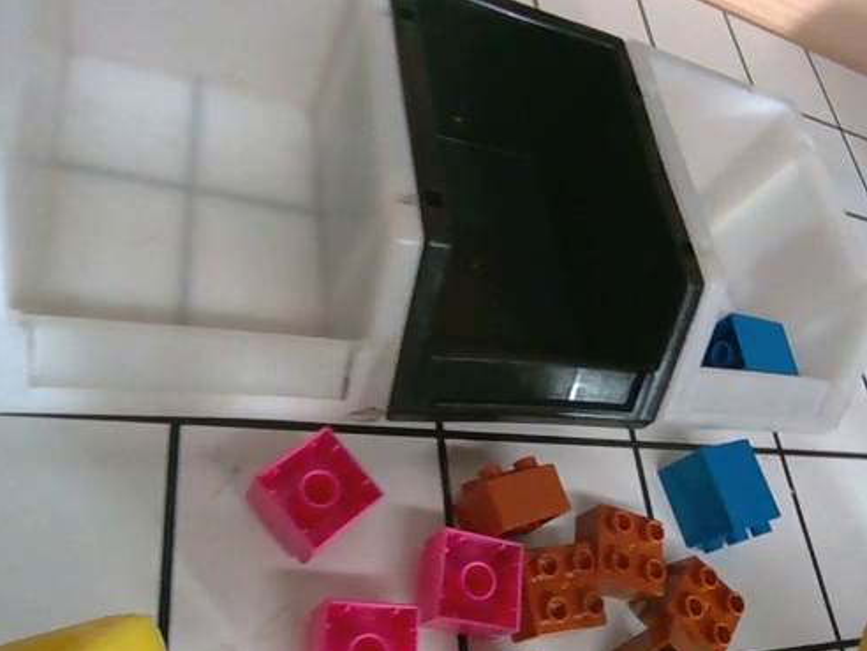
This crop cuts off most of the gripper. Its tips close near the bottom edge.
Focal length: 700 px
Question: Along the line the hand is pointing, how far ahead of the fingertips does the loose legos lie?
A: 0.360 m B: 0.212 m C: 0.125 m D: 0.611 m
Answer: C

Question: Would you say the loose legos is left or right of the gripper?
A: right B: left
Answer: B

